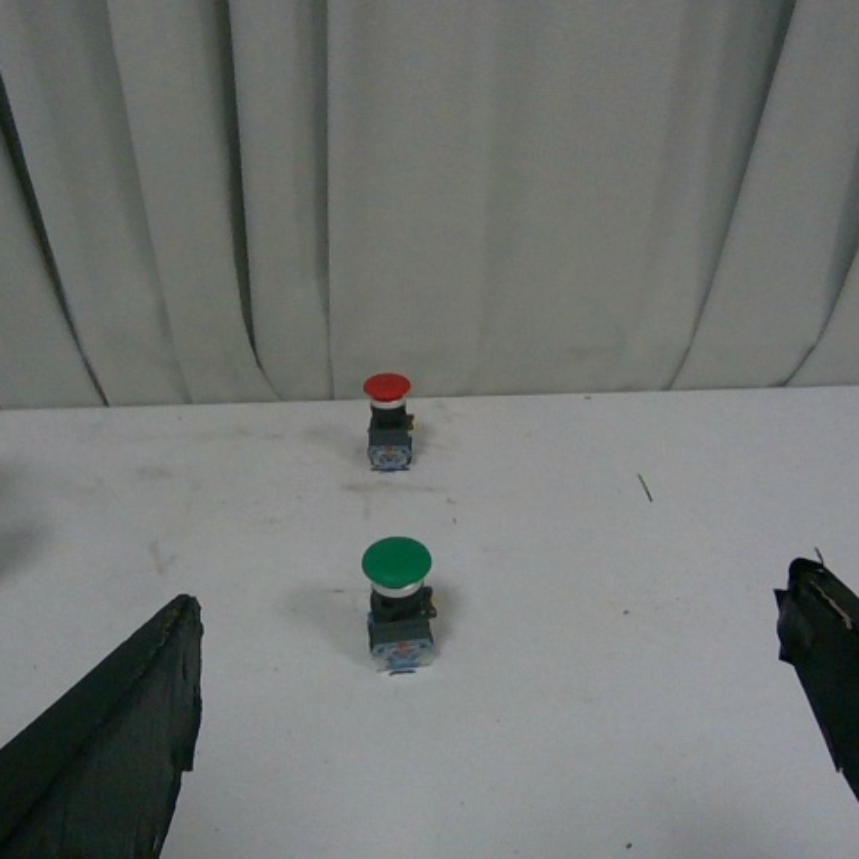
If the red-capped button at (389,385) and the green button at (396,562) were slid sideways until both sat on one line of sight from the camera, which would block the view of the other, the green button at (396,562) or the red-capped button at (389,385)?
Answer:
the green button
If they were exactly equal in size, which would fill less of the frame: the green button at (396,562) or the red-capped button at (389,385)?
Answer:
the red-capped button
